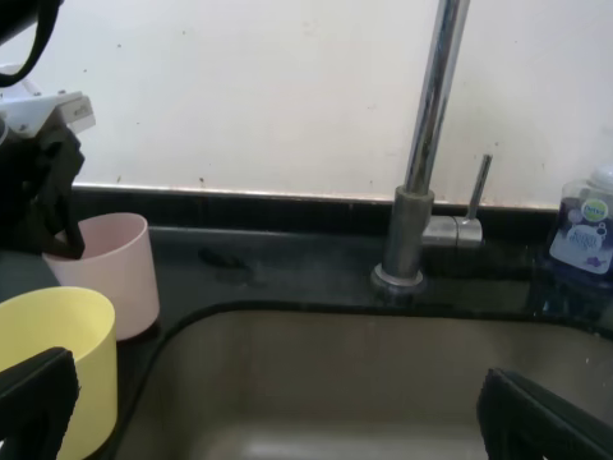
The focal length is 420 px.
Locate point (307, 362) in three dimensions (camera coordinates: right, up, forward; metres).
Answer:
(0.000, -0.132, 0.417)

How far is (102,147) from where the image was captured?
1.575 feet

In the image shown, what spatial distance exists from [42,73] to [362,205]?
390 mm

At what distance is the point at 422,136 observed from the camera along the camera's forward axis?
0.38m

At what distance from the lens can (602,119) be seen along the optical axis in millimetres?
500

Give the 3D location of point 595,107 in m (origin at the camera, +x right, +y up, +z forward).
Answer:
(0.326, 0.138, 0.494)

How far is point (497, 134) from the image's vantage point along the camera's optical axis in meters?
0.50

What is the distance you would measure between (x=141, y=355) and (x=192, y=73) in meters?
0.30

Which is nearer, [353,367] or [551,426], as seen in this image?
[551,426]

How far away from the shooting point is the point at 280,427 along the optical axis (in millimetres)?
443

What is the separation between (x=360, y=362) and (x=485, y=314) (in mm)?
128

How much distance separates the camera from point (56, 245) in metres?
0.27

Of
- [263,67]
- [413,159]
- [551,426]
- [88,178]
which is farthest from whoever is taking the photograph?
[88,178]

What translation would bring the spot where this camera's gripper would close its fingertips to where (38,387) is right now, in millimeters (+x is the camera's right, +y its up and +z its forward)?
(-46, 5, -19)

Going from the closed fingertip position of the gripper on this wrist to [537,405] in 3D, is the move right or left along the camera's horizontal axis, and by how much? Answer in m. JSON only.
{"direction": "right", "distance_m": 0.049}

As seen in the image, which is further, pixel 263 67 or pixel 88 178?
pixel 88 178

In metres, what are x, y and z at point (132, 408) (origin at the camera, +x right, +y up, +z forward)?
(-0.116, -0.119, 0.269)

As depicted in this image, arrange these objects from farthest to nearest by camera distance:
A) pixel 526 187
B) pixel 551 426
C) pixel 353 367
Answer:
1. pixel 526 187
2. pixel 353 367
3. pixel 551 426

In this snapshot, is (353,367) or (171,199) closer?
(353,367)

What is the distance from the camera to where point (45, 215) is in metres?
0.24

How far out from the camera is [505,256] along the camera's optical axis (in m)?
0.51

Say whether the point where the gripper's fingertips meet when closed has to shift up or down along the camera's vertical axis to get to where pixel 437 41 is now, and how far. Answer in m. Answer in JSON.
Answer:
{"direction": "up", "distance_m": 0.192}

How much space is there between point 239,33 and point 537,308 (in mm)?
409

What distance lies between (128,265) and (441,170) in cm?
37.7

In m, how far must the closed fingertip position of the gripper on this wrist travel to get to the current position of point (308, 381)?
0.35

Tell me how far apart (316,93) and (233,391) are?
12.89 inches

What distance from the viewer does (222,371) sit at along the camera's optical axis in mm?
394
